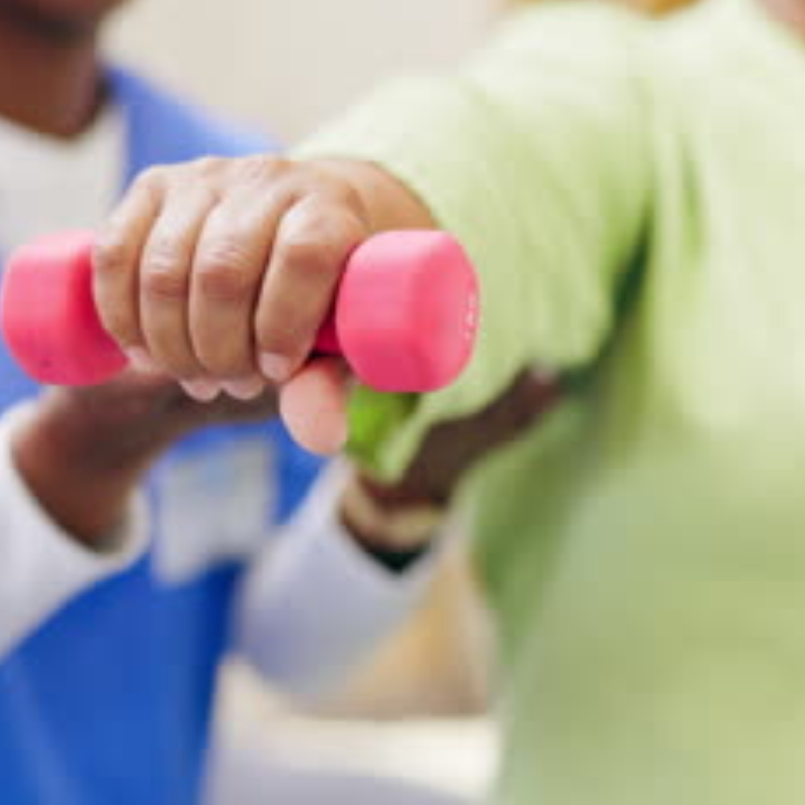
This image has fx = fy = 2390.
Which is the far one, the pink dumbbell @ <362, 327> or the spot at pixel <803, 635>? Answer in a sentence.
Of the two, the pink dumbbell @ <362, 327> and the spot at pixel <803, 635>, the farther is the spot at pixel <803, 635>.
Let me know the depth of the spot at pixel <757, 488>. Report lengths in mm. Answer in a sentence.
The spot at pixel <757, 488> is at a depth of 1208 millimeters.
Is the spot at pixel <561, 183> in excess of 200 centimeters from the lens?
No.
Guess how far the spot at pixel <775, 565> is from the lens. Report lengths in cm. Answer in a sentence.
The range from the camera to the spot at pixel <775, 565> is 121.4 centimeters.
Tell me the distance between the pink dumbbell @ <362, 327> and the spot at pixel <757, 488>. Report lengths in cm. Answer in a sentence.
A string stretched from the pink dumbbell @ <362, 327> to the spot at pixel <757, 488> would measure 42.9 centimeters.
